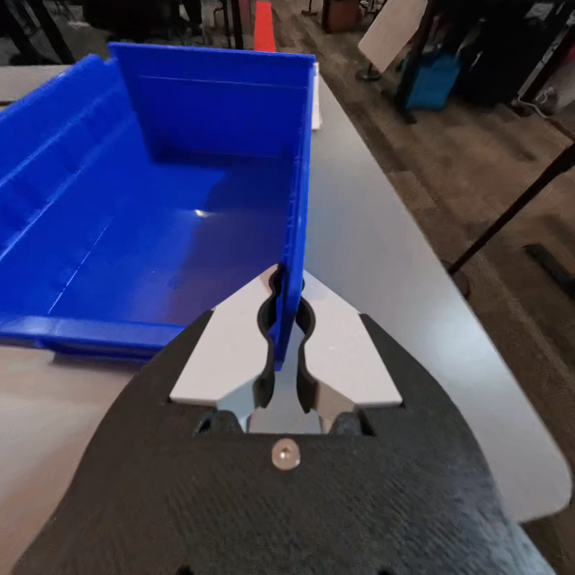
<question>Next, the distance between the surface at (299, 50) and the surface at (275, 347).</question>
<answer>3.776 m.</answer>
<question>From where this photo was taken, how far away is the surface at (275, 347)?</question>
<answer>0.134 m.</answer>
<question>I want to know how far the surface at (490, 429) is from the camera.</question>
<answer>0.161 m.</answer>
<question>Distance from camera: which is greater, the surface at (209, 199) or the surface at (514, 558)?</question>
<answer>The surface at (209, 199).</answer>
<question>Taking depth into account, what's the distance between the surface at (209, 199) and the surface at (126, 325)?</question>
<answer>0.185 m.</answer>
<question>Is the surface at (418, 354) out past 0.4 m from the camera? Answer yes or no.</question>
<answer>No.</answer>
<question>Tell me the distance from the camera to the surface at (299, 50).</question>
<answer>2.740 m.</answer>
<question>Quick sanity check: the surface at (126, 325) more than 0.056 m out from the camera? Answer yes or no.</question>
<answer>Yes.</answer>
